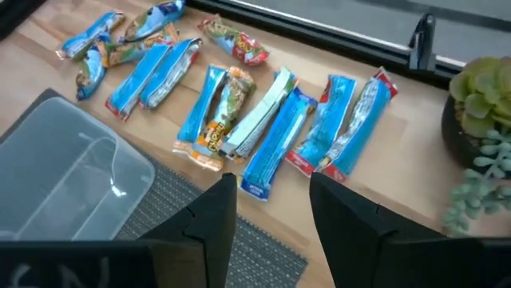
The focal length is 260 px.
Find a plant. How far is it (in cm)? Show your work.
Position in the image: (480, 86)
Edge pixels: (480, 58), (480, 137)
Size in the image = 137 - 58 = 79 px
Actual size ~ 6.5 cm
Depth = focal length * actual size / size in the image = 260 * 6.5 / 79 = 21.4 cm
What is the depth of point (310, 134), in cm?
27.6
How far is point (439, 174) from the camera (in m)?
0.249
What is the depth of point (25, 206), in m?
0.323
